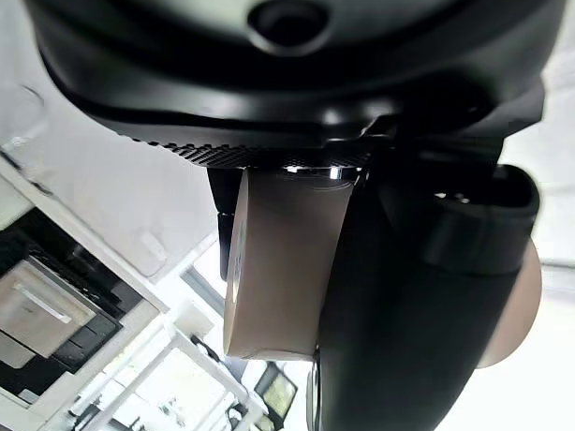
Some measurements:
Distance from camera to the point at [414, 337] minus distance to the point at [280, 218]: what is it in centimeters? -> -2.6 cm
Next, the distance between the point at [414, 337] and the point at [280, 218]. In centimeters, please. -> 4.7 cm
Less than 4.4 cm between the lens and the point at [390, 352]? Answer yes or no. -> no
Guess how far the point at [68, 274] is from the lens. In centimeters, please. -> 111.7 cm
